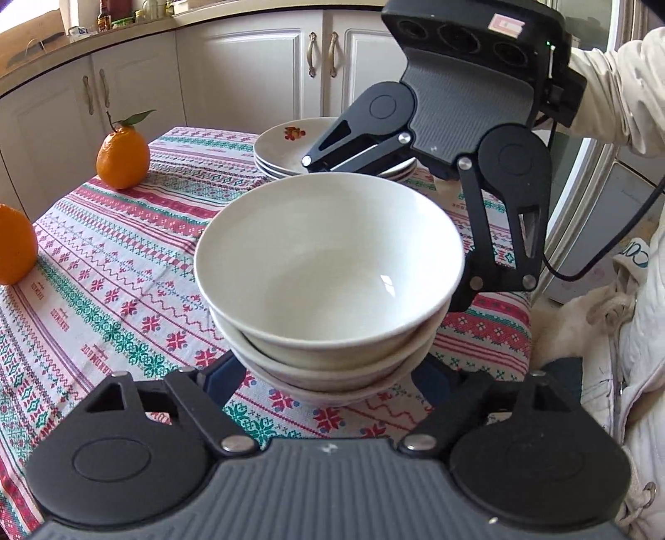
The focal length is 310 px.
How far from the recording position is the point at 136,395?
0.238 feet

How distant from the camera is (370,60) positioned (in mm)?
684

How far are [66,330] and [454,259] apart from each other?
0.908 ft

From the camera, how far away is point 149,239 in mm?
261

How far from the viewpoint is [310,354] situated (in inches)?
3.68

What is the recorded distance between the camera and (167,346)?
0.612 ft

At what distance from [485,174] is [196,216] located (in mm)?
261

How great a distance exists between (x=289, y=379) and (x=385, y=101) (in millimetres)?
165

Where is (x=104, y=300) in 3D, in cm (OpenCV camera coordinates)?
(-18.7, 1.8, 20.8)

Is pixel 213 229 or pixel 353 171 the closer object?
pixel 213 229

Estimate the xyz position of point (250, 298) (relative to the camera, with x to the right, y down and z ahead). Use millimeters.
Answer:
(-37, 9, 142)

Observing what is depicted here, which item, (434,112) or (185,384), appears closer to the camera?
(185,384)

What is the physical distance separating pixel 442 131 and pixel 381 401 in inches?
6.18

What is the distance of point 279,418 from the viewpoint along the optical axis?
0.522 ft

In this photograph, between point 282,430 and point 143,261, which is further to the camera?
point 143,261

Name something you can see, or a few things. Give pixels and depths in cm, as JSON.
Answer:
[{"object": "patterned tablecloth", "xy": [104, 266], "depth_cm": 23.6}]

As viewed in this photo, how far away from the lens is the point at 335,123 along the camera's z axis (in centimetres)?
18.7

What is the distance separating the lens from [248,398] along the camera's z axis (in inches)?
6.51
